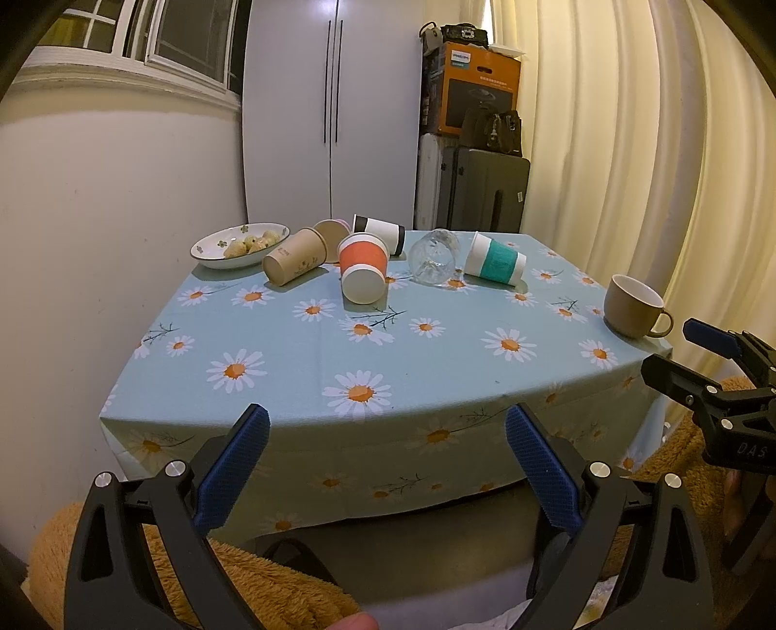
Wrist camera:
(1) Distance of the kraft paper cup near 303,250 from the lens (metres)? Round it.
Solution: 0.42
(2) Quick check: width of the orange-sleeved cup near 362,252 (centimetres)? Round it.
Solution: 6
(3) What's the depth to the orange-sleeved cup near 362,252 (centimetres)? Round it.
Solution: 39
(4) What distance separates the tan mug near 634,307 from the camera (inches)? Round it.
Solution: 12
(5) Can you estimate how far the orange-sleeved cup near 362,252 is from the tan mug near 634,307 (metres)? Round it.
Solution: 0.39
